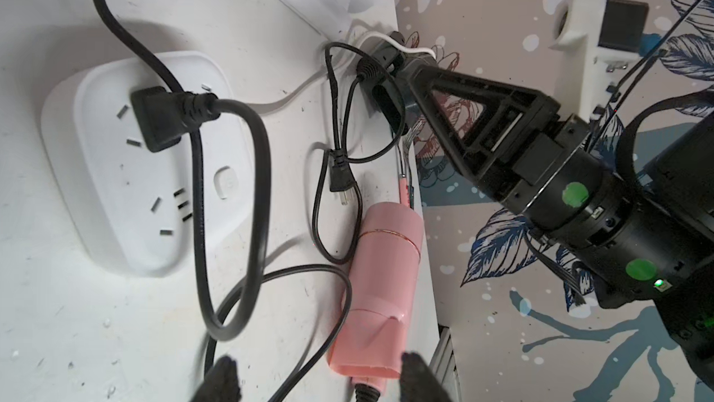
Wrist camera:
> If this image were rotated 180 degrees, which side of the gripper would the white square power strip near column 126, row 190 be on, right or left?
A: left B: right
B
> Which border of the image, left or right, is farther from the white square power strip?
A: right B: left
A
> From the camera's view, does the black plug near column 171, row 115 add to the count of things on the gripper's right side?
A: no B: yes
A
> Reading the photo right to left like a line of Arabic text, do you come to the black plug after or before the photo's centre?
A: after B: before
A
> A scan reads the image's pixels row by row starting from the bottom. Which does it reach first, the black plug or the white square power strip?
A: the black plug B: the white square power strip
B
